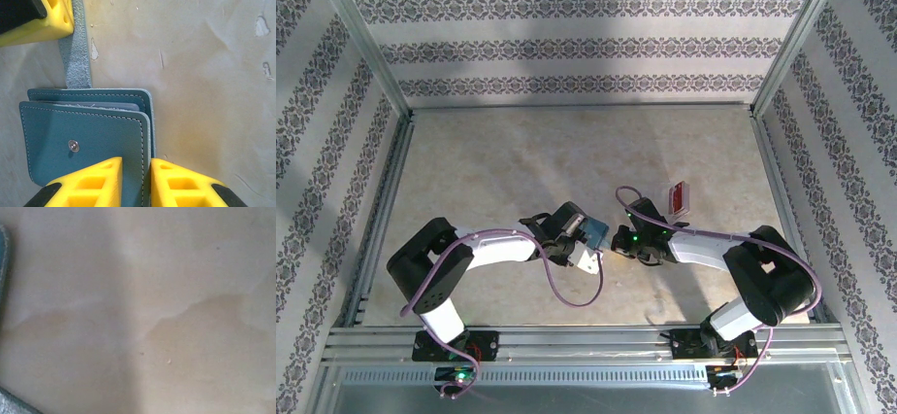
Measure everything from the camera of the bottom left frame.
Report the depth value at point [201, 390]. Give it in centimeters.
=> That's 8.0 centimeters.
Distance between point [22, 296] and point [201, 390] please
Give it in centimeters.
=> Straight line: 4.6 centimeters.
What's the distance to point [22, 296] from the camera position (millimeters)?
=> Close to 93 millimeters.
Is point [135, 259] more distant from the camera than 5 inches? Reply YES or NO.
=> NO
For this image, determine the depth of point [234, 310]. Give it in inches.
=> The depth is 2.9 inches.
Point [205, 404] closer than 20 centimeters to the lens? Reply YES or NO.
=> YES
